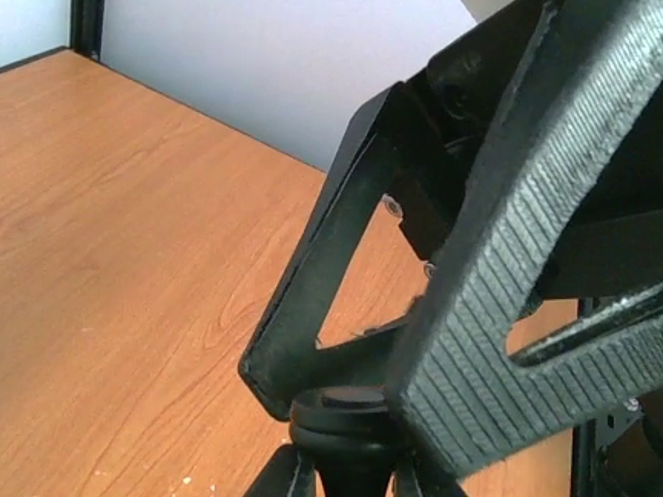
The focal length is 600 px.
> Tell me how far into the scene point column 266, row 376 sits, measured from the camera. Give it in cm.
11.3 centimeters
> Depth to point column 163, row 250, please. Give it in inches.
21.7 inches
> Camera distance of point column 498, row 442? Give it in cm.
7.4 centimeters
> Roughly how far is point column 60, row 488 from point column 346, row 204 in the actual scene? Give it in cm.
33.0 centimeters
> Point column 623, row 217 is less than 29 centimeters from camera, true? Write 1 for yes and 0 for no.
1
